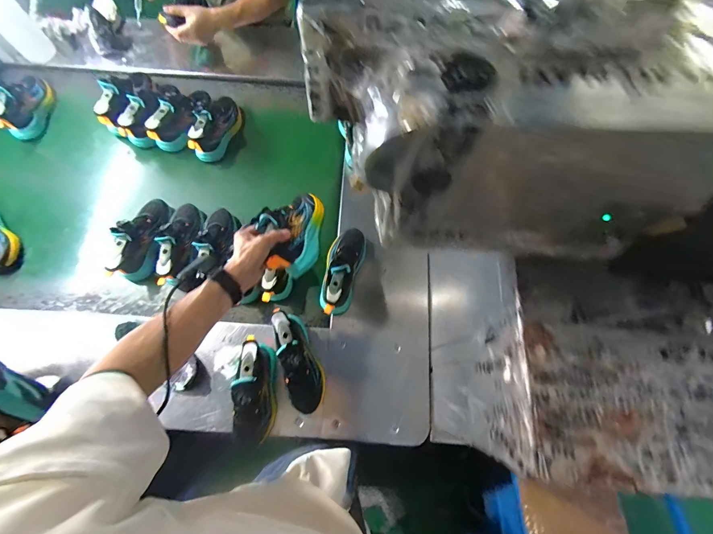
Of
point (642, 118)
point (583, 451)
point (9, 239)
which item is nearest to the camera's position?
point (642, 118)

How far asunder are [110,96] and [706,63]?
1.191 meters

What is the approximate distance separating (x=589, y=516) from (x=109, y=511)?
111.0 cm

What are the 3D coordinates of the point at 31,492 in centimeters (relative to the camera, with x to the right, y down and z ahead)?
(-18.7, 12.9, 18.2)

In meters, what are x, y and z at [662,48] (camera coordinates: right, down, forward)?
(0.195, -0.140, 0.208)

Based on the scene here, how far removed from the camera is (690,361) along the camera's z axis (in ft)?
1.223

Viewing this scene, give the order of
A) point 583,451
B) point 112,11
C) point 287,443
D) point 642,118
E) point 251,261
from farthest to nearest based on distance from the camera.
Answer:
point 112,11, point 287,443, point 251,261, point 583,451, point 642,118

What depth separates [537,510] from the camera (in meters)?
0.858

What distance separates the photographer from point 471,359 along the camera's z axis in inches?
20.40

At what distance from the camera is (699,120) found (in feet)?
0.637

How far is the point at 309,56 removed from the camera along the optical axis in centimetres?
24.5

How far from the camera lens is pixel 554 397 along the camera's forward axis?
1.169 feet

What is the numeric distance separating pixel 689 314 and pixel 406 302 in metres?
0.482

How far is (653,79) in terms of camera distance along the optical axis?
204 mm

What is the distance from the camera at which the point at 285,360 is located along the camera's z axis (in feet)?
2.090

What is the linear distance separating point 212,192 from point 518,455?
3.053 ft

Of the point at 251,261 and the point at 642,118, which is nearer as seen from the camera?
the point at 642,118

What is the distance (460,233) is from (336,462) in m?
0.399

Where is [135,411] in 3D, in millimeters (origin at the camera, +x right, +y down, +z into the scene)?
(-213, 139, 306)

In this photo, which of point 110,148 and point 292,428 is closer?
point 292,428

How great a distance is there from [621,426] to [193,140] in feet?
3.321

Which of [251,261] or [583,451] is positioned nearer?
[583,451]

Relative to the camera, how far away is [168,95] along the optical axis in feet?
2.887
